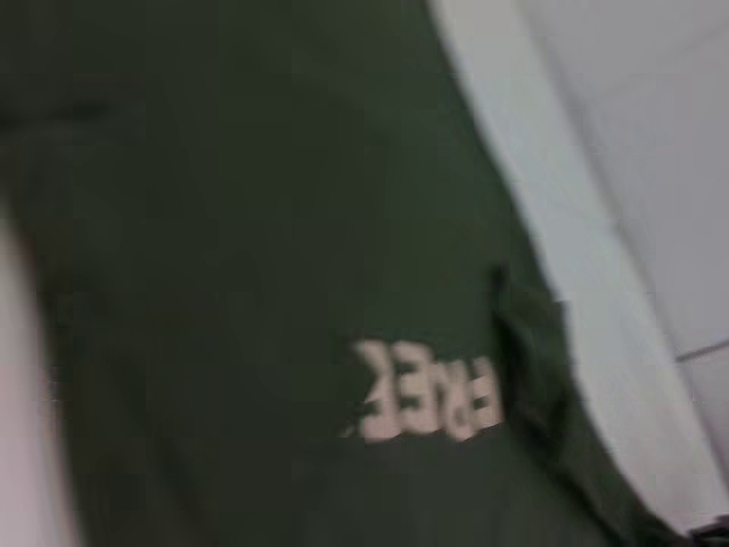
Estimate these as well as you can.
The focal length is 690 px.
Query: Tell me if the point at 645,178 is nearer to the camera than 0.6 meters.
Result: No.
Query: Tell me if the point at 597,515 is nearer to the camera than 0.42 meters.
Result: No.
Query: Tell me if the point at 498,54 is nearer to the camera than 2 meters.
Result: Yes.
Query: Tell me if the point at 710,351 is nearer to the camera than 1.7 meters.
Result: Yes.
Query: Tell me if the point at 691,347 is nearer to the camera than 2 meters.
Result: Yes.
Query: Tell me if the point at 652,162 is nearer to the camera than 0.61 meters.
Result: No.
